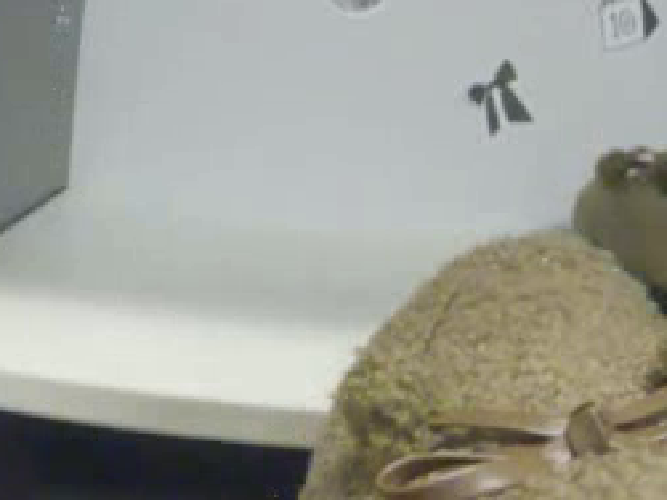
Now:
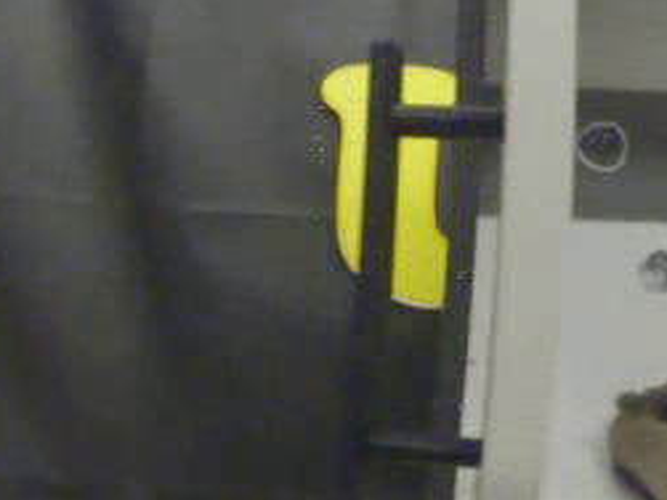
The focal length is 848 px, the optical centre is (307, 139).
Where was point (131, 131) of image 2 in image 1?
out of view
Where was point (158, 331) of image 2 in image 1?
out of view
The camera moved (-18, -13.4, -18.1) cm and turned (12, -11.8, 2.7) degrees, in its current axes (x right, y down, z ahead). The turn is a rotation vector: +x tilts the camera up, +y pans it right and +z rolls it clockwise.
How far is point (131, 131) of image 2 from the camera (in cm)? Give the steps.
Match in image 1: out of view, so can't triangulate
Depth by eye ≈ 113.0 cm
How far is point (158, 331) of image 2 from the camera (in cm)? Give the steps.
Match in image 1: out of view, so can't triangulate
Depth by eye ≈ 105.9 cm
